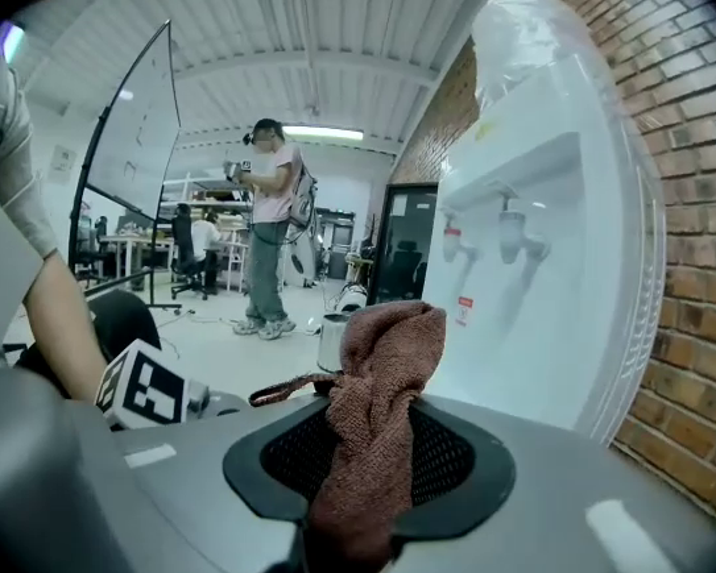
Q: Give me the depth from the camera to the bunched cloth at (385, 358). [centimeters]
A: 9.1 centimeters
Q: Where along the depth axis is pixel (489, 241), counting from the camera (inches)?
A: 9.2 inches
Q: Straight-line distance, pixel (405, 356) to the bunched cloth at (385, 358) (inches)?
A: 0.4 inches
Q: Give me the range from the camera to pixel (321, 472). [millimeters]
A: 74 millimeters
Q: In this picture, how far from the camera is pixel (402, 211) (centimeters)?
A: 92.1 centimeters
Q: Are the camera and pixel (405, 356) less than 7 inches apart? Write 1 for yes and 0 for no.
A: 1
